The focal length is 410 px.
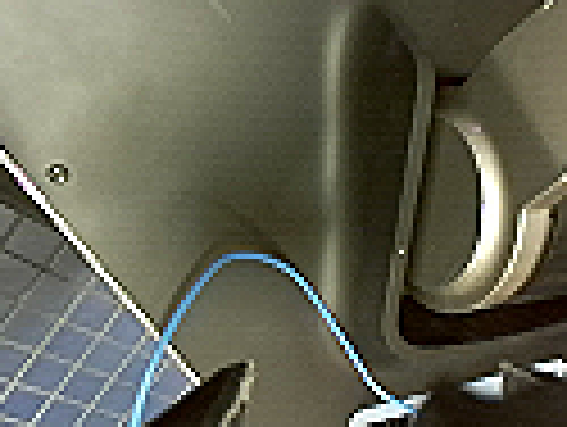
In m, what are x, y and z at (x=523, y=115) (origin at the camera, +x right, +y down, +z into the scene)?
(0.103, -0.042, 0.170)

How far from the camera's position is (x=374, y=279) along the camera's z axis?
23.7 cm

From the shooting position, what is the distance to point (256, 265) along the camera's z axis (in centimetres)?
23.4

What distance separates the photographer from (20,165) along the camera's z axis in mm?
190

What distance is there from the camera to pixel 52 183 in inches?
7.68

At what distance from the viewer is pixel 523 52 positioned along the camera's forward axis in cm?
16.7

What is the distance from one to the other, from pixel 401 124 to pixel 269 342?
148 millimetres

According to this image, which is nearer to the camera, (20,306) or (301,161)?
(301,161)

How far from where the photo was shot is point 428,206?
21.9 centimetres

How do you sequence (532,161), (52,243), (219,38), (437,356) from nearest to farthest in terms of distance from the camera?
(532,161) → (219,38) → (437,356) → (52,243)

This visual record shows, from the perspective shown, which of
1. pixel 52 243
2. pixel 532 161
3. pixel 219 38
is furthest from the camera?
pixel 52 243

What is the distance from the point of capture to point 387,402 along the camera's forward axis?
11.32 inches

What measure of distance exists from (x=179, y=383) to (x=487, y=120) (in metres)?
0.585

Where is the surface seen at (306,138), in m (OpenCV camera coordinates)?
(0.013, -0.042, 0.231)

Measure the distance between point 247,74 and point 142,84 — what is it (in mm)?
52

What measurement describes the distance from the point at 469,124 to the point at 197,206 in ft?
0.471

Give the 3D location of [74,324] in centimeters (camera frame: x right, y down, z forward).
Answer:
(-26.7, 14.3, 53.3)

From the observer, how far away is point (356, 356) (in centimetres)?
26.3

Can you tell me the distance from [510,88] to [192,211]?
0.535ft

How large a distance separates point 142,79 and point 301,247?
12.2 centimetres

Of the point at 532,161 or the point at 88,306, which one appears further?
the point at 88,306

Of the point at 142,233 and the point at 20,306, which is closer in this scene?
the point at 142,233

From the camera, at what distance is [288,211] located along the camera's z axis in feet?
0.773
